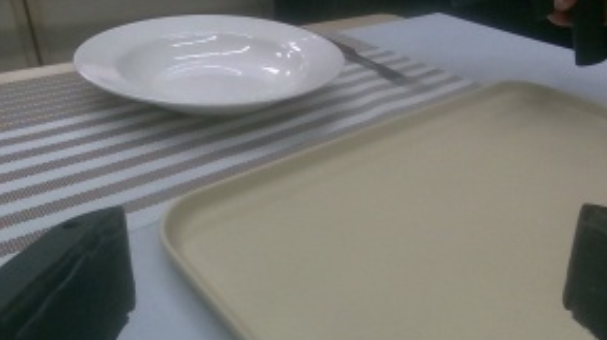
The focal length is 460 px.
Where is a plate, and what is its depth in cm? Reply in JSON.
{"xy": [212, 64], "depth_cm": 42.6}
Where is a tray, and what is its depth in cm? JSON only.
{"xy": [373, 254], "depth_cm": 23.2}
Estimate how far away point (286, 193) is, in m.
0.270
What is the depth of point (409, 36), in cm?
57.4
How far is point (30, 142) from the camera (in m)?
0.303
